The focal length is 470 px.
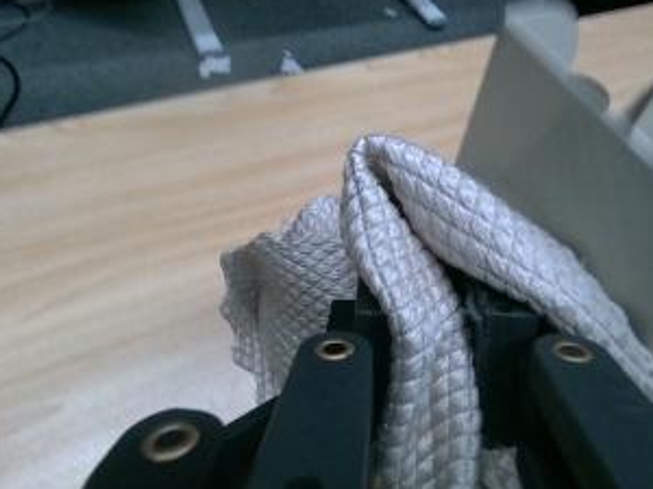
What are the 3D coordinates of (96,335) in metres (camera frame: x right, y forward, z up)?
(-0.102, 0.222, -0.041)

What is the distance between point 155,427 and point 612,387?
0.060 m

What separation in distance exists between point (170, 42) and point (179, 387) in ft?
4.582

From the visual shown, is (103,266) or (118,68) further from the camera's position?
(118,68)

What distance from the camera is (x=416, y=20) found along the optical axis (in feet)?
5.084

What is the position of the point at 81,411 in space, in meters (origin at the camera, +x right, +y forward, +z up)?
(-0.099, 0.203, -0.069)

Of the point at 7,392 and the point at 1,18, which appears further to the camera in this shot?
the point at 1,18

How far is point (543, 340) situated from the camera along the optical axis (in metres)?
0.071

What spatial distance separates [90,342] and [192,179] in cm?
10.3

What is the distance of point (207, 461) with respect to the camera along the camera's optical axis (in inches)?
2.20

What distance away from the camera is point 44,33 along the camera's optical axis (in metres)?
1.393

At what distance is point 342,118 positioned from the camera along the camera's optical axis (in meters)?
0.313

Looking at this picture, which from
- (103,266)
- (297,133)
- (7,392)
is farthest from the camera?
(297,133)

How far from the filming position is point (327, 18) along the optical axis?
4.984 feet

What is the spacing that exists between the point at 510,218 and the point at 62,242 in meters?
0.235

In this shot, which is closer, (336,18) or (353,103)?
(353,103)

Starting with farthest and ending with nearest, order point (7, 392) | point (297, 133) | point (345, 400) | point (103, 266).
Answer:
point (297, 133) > point (103, 266) > point (7, 392) > point (345, 400)

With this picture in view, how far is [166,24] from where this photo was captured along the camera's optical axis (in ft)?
4.744

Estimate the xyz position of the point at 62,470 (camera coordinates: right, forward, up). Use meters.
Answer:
(-0.100, 0.190, -0.087)

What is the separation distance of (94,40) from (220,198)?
136.8 centimetres

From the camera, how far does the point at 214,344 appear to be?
0.726 feet

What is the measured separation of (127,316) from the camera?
228 millimetres
